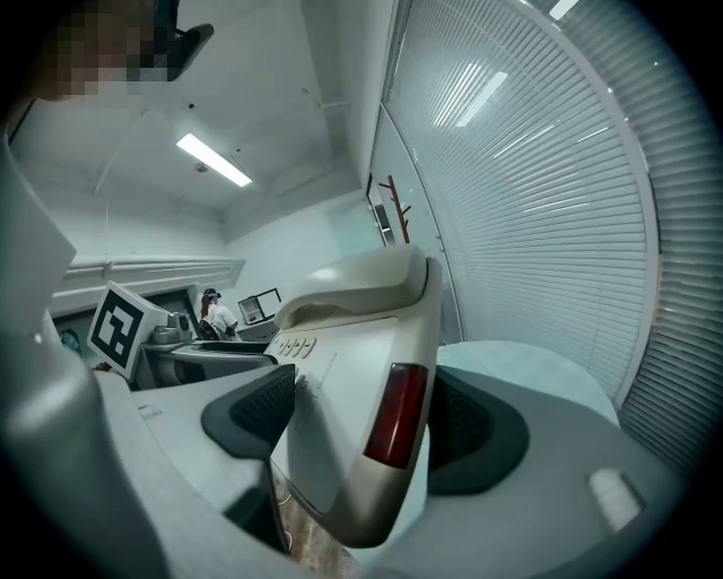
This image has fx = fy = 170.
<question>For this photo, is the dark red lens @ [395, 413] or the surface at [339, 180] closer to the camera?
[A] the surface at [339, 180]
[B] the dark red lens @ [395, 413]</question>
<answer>B</answer>
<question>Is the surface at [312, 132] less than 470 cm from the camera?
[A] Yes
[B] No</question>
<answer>A</answer>
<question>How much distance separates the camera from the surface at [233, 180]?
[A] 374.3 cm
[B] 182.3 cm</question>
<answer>B</answer>
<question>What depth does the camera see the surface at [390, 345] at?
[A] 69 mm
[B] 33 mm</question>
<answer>A</answer>
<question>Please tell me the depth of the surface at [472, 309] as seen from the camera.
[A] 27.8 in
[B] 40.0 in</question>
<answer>B</answer>
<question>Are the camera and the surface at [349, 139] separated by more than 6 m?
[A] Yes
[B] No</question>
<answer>B</answer>
